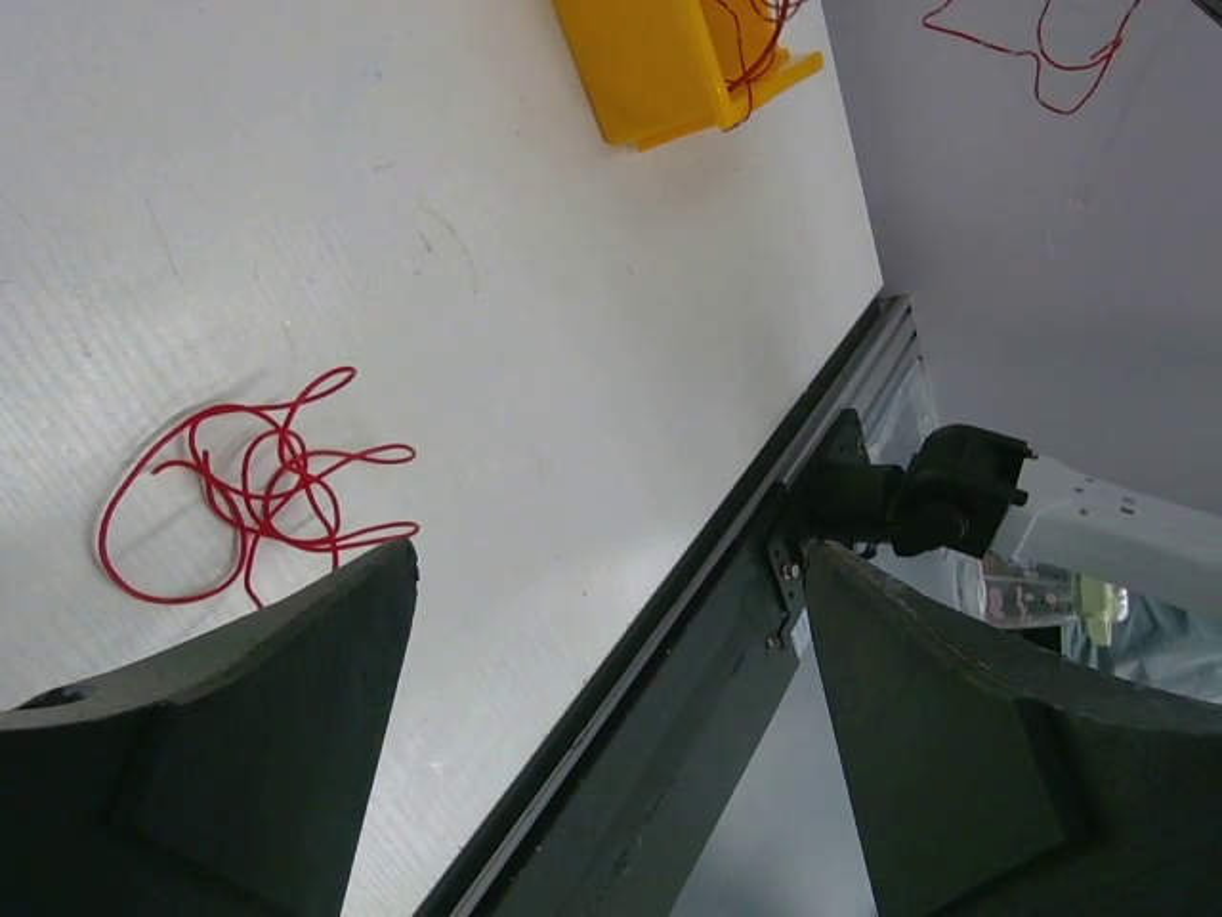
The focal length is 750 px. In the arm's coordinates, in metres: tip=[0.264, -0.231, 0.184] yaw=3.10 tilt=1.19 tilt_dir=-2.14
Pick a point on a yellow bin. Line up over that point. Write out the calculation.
Yellow bin: pixel (659, 62)
Going straight down, the gripper lands at: (219, 534)
Error right in the picture ≈ 0.176 m
Error up in the picture ≈ 0.227 m
Picture right, in the arm's axes = (cos(yaw), sin(yaw)) = (cos(3.10), sin(3.10)) = (-0.999, 0.042)
Picture up, in the arm's axes = (-sin(yaw), cos(yaw)) = (-0.042, -0.999)
Move = error right × picture right + error up × picture up = 0.176 × (-0.999, 0.042) + 0.227 × (-0.042, -0.999) = (-0.185, -0.219) m
New position = tip + move = (0.264, -0.231) + (-0.185, -0.219) = (0.079, -0.450) m
Distance to move = √((-0.185)² + (-0.219)²) = 0.287 m
Lined up before moving (within 0.02 m)? 0.287 ≥ 0.02, so no
